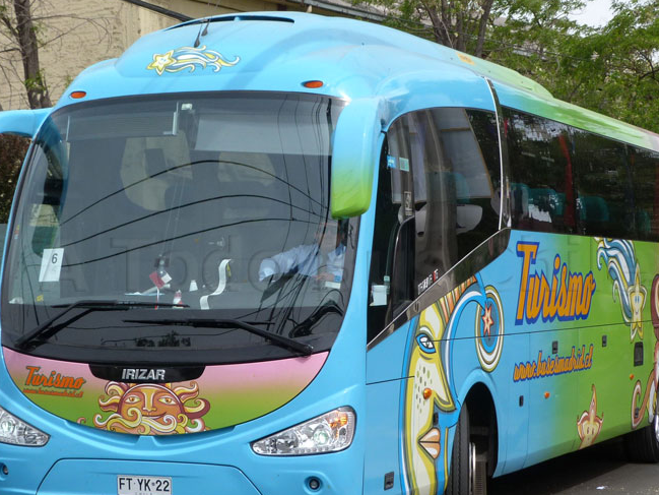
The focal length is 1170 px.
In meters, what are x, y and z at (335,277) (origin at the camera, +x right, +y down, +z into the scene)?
(0.03, 0.17, 6.55)

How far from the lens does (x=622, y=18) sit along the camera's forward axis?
28.2 metres

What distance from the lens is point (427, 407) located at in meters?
7.44

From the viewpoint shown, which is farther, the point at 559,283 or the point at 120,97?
the point at 559,283

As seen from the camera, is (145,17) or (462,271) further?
(145,17)

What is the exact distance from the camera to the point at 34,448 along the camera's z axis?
22.0 ft

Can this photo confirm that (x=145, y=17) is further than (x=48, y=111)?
Yes

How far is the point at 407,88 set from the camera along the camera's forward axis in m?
7.56

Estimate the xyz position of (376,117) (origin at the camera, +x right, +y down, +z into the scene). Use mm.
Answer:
(258, -716, 6479)

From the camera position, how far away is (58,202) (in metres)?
7.11

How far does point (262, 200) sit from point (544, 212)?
12.1 ft

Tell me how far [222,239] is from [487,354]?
8.55 ft

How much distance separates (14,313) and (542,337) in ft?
14.6

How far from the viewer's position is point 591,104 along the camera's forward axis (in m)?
28.6

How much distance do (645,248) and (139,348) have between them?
24.0ft

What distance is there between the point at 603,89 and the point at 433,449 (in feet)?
73.5

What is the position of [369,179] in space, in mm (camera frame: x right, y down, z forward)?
(205, -353, 6089)

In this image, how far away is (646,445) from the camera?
1266 centimetres

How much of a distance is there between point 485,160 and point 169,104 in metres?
2.63

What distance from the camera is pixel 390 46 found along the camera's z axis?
8.35m

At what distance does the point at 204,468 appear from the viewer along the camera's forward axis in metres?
6.39

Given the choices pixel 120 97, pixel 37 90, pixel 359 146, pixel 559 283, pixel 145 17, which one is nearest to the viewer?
pixel 359 146

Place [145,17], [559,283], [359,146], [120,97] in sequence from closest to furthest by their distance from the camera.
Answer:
1. [359,146]
2. [120,97]
3. [559,283]
4. [145,17]
